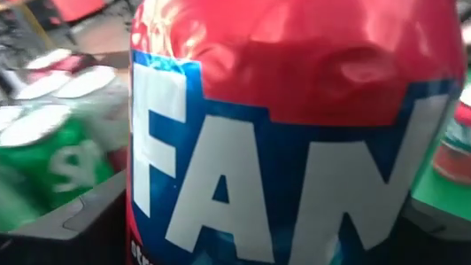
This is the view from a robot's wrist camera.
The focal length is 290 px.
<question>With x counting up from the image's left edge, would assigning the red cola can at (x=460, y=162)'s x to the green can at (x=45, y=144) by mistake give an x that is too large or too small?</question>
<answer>too large</answer>
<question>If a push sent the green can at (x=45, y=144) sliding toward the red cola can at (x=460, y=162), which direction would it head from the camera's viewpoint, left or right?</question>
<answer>right</answer>
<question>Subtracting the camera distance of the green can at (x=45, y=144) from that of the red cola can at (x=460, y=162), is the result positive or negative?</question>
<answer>positive</answer>
